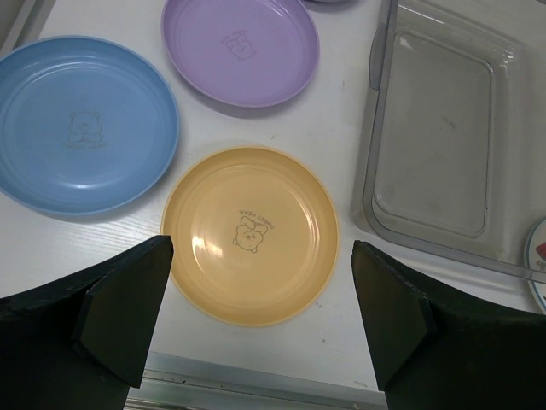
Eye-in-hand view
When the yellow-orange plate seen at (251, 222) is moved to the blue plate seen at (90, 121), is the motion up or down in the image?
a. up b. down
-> a
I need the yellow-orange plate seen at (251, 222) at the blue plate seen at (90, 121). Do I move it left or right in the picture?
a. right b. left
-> b
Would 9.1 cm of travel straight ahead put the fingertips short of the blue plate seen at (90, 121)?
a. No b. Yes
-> b
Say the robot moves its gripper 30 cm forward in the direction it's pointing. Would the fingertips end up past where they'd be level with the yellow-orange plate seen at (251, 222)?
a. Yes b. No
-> a
